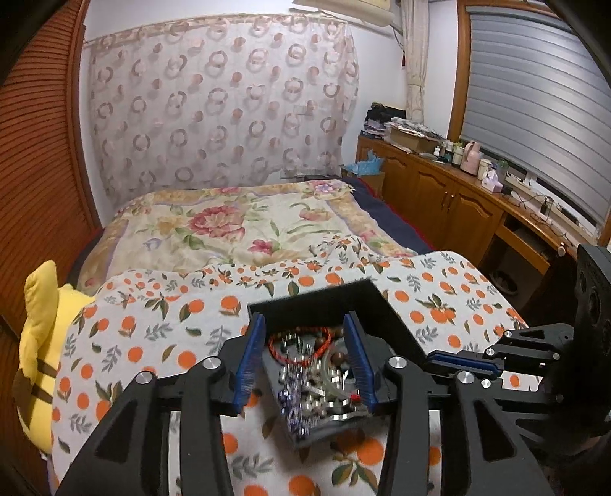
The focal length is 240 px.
Between the spot at x=199, y=341 and the spot at x=358, y=206, the one that lies farther from the camera is the spot at x=358, y=206.
In terms of distance to the camera, between the spot at x=309, y=76 and the spot at x=383, y=132 the larger belongs to the spot at x=383, y=132.
In camera coordinates, the spot at x=122, y=367 has a depth of 17.8 centimetres.
